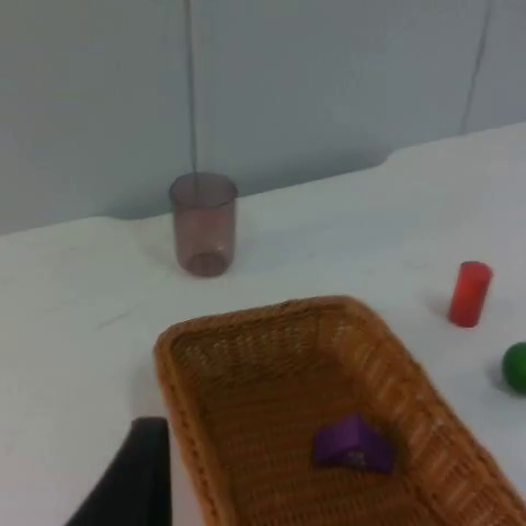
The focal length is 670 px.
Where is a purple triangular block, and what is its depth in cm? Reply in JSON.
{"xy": [351, 444], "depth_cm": 51.4}
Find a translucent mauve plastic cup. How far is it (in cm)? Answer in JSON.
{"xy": [205, 225], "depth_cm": 68.8}
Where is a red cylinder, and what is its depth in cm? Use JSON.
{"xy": [470, 292], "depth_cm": 63.5}
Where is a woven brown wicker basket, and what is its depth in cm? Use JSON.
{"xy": [197, 384], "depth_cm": 59.0}
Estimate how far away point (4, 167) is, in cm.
77.2
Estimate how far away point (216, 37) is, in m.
0.755
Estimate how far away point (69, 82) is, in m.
0.733
